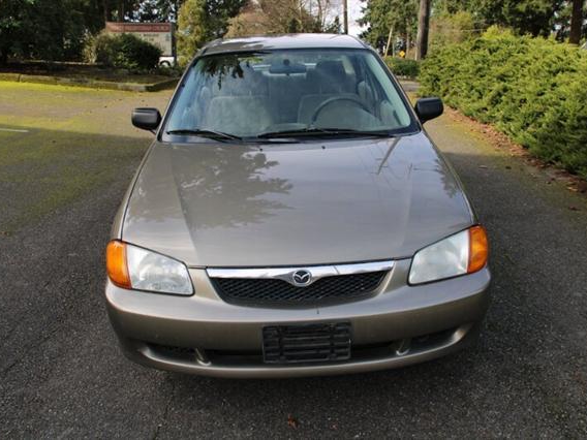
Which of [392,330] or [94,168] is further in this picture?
[94,168]

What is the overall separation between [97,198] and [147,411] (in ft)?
11.7

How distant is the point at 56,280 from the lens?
12.4ft

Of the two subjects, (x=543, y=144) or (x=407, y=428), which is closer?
(x=407, y=428)

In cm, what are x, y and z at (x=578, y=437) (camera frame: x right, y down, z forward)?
(119, 91, 221)

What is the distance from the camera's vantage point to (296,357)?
215 cm

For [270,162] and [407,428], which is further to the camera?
[270,162]

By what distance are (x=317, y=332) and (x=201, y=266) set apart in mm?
534

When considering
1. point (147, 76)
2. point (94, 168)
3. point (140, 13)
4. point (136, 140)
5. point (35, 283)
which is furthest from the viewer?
point (140, 13)

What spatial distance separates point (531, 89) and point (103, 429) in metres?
6.90

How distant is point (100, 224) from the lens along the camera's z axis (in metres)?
4.83

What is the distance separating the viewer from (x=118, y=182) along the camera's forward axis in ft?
20.3

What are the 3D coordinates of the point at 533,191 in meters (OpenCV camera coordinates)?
(2.61, -0.31, 5.77)

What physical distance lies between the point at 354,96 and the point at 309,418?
2.08m

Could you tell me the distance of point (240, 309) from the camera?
2.10m

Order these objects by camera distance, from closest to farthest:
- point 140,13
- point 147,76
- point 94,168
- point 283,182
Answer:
point 283,182, point 94,168, point 147,76, point 140,13

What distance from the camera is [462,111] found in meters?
10.8

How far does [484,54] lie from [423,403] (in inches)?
347

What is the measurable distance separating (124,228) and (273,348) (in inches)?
34.2

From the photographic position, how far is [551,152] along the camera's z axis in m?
6.66

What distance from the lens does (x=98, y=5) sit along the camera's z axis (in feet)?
137

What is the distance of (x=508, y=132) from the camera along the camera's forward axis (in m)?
8.20

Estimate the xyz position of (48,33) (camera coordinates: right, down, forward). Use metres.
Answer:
(-7.25, -5.51, 16.00)
